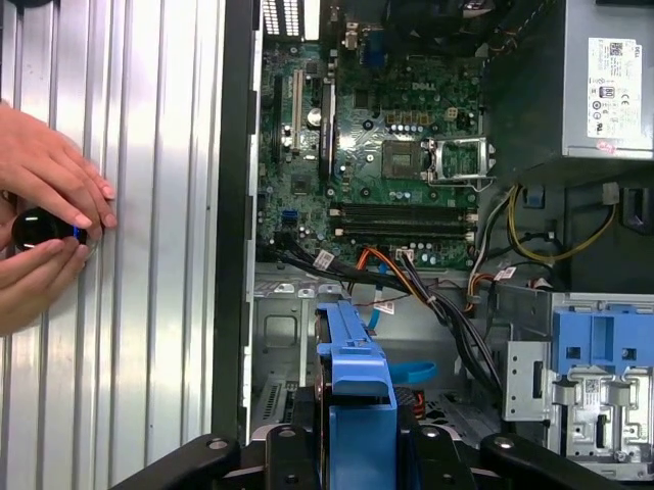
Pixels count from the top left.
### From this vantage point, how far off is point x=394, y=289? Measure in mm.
~399 mm

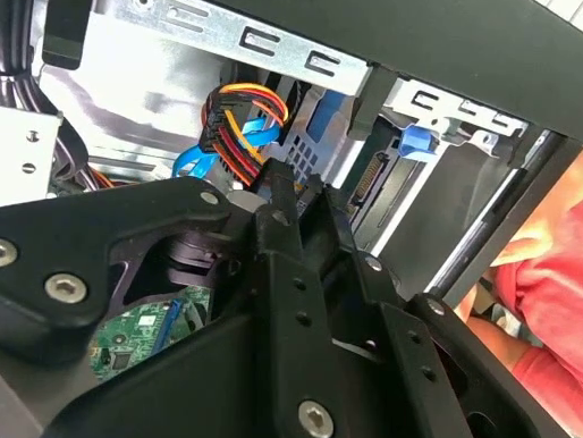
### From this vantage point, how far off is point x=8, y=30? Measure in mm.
~120 mm

